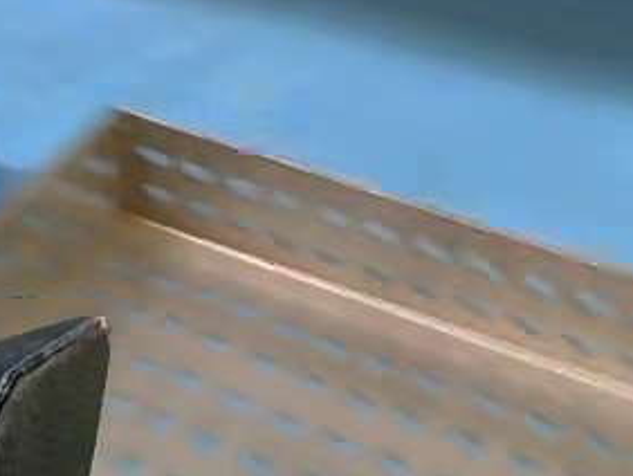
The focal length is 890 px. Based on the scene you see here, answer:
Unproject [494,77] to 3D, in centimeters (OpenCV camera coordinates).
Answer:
(7.6, -6.8, 38.0)

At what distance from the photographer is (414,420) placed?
236mm

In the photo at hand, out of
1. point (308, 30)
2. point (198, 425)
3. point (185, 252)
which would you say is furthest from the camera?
point (308, 30)

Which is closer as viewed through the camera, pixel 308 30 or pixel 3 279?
pixel 3 279

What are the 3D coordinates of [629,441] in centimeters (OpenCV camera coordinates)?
(8.3, 5.4, 23.3)

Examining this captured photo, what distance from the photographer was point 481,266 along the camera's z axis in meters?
0.255

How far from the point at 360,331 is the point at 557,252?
6.1 cm

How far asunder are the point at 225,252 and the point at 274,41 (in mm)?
150

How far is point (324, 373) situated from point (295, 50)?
190 mm

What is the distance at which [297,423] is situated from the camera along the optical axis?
234 millimetres

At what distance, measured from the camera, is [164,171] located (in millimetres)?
275

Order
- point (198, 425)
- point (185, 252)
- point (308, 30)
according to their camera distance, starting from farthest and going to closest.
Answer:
point (308, 30)
point (185, 252)
point (198, 425)

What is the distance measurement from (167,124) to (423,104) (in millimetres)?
129

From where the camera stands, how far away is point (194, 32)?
404mm

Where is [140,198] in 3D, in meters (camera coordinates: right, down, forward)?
(-0.057, -0.012, 0.283)

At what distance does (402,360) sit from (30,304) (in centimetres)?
10.9

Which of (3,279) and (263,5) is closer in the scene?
(3,279)

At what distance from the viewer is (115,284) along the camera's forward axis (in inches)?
10.49

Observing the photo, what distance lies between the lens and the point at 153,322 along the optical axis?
257mm

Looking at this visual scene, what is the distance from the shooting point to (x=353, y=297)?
27.0 cm

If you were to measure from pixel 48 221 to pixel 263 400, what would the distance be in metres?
0.083

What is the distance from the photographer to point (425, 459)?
0.227 meters
